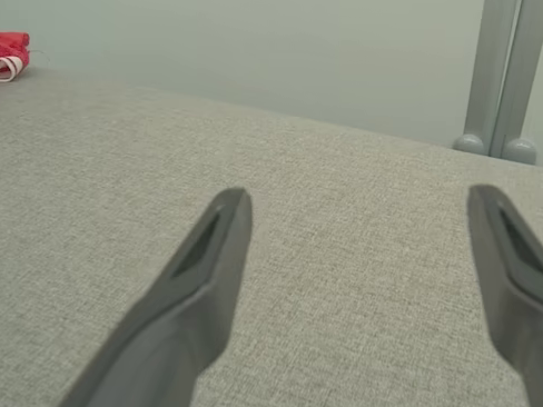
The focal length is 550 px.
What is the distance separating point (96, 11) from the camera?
73.5 cm

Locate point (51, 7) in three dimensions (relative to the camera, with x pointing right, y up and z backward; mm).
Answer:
(-298, 269, -761)

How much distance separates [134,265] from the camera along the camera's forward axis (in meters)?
0.26

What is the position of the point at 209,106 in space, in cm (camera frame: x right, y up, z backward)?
(-4.6, 7.4, -41.7)

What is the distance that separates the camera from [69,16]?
2.483 feet

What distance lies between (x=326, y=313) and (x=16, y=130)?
10.15 inches

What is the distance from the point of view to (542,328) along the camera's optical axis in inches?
2.98

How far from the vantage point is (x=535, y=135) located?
58.2 centimetres

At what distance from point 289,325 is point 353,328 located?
2.6 centimetres

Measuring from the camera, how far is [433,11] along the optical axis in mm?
554

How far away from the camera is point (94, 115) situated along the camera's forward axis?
39.7 centimetres

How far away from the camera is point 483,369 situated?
0.20m

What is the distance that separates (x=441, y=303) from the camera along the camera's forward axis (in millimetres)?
232

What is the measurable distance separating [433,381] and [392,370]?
15 millimetres

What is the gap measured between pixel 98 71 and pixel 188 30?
172mm

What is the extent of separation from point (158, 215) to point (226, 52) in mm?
438

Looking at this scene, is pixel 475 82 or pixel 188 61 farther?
pixel 188 61

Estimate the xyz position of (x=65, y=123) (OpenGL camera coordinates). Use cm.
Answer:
(-13.8, 5.5, -38.4)

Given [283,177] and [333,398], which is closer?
[333,398]

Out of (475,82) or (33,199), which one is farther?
(475,82)

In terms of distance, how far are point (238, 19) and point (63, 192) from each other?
16.17 inches

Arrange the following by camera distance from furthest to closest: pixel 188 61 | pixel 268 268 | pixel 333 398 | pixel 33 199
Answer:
pixel 188 61
pixel 33 199
pixel 268 268
pixel 333 398

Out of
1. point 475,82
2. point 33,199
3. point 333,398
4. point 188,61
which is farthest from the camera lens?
point 188,61
